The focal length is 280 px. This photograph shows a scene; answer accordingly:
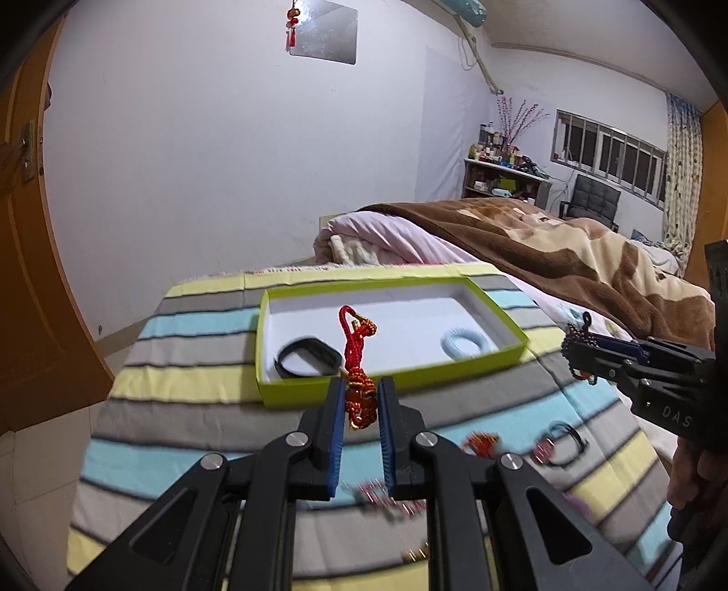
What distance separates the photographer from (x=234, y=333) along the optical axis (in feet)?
1.008

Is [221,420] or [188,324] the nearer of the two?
[221,420]

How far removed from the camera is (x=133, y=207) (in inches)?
30.44

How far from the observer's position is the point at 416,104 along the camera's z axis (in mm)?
1442

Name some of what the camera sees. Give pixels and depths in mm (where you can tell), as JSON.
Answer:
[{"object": "green tray", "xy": [410, 374], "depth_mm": 236}, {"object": "light blue ring", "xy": [467, 343]}, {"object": "red knotted cord charm", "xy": [357, 364]}, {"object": "black band", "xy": [310, 357]}]

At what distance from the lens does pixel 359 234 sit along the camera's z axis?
0.700 metres

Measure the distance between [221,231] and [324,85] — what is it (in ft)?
2.870

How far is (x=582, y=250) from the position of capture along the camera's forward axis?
611 millimetres

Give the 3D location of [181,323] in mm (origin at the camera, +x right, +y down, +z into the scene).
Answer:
(-233, 14, 313)

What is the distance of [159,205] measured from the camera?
0.849m

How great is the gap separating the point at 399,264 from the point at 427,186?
1.558 meters

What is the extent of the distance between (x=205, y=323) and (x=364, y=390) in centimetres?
28.2

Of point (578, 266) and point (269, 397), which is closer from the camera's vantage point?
point (269, 397)

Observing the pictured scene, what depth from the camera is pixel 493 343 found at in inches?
12.21

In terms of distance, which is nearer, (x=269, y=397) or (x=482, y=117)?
(x=269, y=397)

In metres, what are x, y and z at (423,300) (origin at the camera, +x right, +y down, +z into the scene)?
(0.088, -0.017, 0.384)

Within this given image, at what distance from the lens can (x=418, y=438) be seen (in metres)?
0.073

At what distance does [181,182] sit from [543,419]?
1277mm
